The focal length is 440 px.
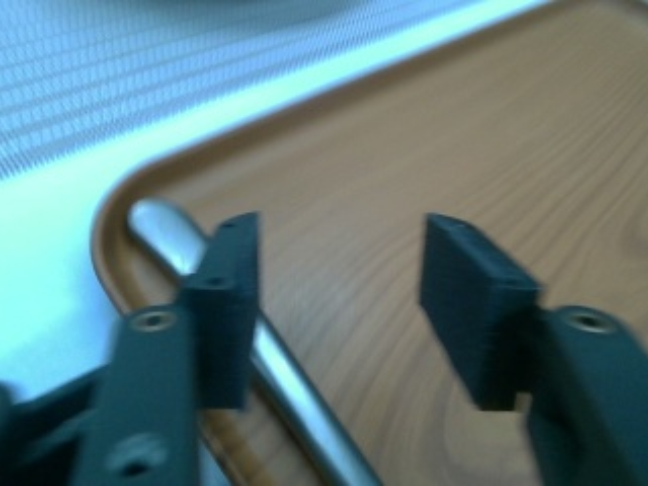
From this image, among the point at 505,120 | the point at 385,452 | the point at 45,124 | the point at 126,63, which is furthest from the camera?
the point at 505,120

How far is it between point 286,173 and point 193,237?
48 millimetres

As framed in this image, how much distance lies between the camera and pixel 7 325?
116 mm

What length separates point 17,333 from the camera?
0.379 feet

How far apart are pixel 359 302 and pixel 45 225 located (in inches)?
4.06

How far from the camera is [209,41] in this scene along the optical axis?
20.6cm

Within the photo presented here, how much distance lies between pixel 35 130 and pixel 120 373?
0.14m

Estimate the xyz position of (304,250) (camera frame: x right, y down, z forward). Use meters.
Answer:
(-0.007, 0.002, 0.146)

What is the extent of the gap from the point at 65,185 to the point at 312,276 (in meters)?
0.09

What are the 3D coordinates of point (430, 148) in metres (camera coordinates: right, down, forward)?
(0.044, -0.040, 0.188)

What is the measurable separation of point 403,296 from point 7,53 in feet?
0.61

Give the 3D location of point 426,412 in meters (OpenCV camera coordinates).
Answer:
(0.028, 0.047, 0.124)

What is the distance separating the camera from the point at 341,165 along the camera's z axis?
0.17m

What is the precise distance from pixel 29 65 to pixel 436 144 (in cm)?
17.3

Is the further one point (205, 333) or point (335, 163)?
point (335, 163)

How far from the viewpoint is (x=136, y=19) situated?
0.20m

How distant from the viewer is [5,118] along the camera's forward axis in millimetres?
155

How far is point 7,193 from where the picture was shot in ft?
0.45

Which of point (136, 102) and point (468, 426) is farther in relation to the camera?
point (136, 102)

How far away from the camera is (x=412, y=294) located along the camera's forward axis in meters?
0.14

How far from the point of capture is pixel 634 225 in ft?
0.61

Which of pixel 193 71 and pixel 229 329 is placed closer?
pixel 229 329

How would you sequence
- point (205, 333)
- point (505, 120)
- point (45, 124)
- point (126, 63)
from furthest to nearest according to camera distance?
point (505, 120) > point (126, 63) > point (45, 124) > point (205, 333)
